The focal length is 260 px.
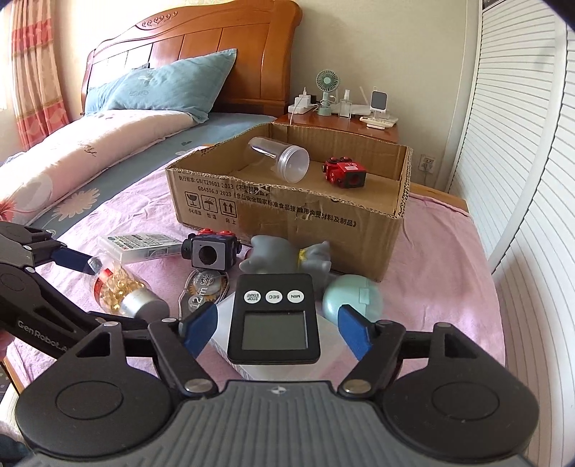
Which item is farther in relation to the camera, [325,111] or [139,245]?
[325,111]

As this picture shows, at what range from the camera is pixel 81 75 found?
1533 mm

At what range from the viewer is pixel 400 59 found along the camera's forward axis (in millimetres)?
914

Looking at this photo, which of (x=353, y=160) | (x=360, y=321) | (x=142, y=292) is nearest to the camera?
(x=360, y=321)

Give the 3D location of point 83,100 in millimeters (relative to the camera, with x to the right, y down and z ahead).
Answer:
(-1586, -1188, 1504)

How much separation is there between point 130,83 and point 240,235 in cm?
132.7

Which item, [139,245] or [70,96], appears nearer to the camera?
[139,245]

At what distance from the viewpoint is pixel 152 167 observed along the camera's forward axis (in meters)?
0.684

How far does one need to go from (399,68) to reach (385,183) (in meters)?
0.994

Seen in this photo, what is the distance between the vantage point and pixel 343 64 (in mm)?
1029

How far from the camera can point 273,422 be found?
0.045 metres

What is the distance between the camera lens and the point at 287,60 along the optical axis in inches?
38.46

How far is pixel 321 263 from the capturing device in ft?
0.704

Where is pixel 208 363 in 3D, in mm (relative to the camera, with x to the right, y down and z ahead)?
(-52, 89, 185)

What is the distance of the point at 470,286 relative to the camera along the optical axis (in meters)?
0.235

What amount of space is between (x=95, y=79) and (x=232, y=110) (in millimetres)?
1393

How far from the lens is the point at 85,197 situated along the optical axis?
0.564 m

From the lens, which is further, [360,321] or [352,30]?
[352,30]

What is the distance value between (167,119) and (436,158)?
4.067 feet

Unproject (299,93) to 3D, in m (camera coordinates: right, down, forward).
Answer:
(0.107, -0.751, 1.162)

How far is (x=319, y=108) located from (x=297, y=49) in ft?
1.200

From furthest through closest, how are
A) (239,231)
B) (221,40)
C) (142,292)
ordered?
(221,40)
(239,231)
(142,292)

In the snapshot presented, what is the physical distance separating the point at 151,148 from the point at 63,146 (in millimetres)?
323
